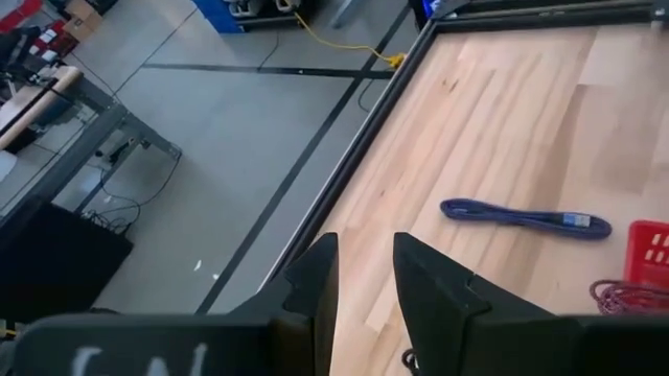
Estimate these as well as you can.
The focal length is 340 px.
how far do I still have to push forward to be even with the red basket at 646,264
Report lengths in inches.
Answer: about 5.6 in
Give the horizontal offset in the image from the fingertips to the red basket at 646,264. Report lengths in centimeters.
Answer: right: 24.3 cm
